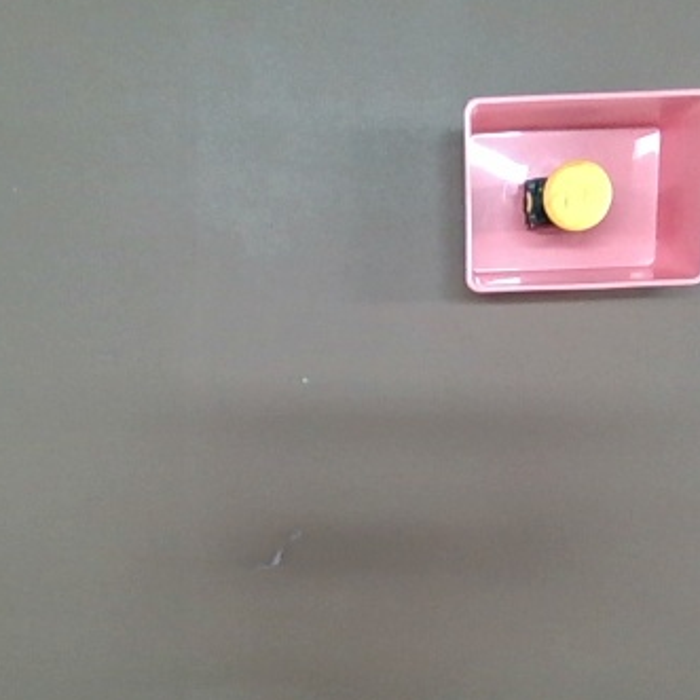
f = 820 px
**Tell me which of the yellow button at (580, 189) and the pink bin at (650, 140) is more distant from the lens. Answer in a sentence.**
It would be the pink bin.

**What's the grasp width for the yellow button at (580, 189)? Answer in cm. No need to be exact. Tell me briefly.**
Probably around 4 centimetres.

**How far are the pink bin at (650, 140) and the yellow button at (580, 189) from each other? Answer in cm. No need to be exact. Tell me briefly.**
About 11 centimetres, straight-line.

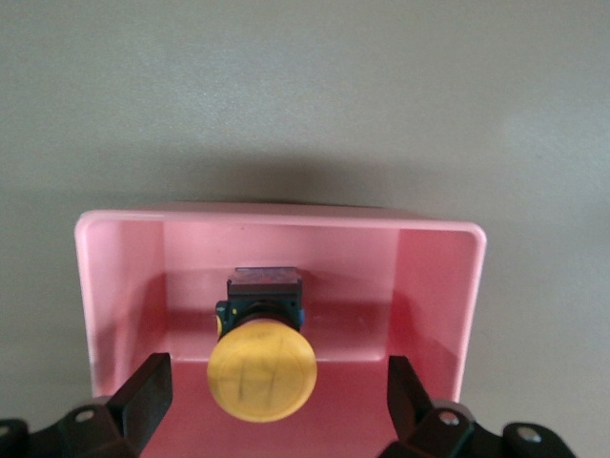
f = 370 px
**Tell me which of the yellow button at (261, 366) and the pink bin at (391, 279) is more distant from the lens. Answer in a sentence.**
It would be the pink bin.

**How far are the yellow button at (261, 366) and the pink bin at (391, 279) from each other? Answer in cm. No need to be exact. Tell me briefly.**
About 11 centimetres, straight-line.

